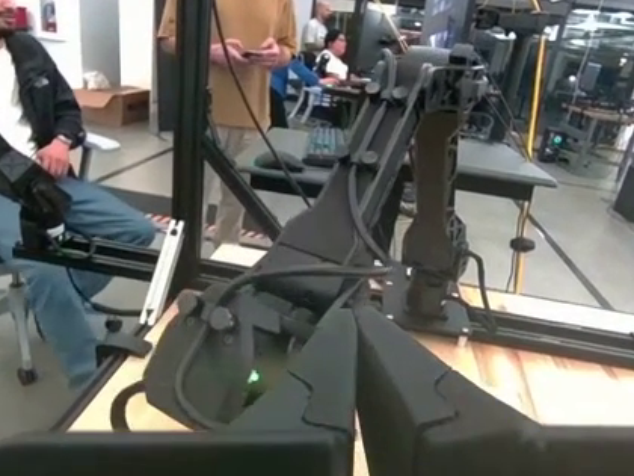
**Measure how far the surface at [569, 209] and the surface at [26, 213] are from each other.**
It comes to 483.3 cm.

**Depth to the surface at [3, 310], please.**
The depth is 187.3 cm.

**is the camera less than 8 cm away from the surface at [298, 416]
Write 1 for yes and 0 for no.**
1

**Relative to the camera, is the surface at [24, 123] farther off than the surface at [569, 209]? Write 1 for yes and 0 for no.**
0

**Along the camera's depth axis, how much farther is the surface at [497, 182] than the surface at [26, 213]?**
45.6 cm.

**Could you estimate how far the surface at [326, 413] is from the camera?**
Depth: 6.1 cm.

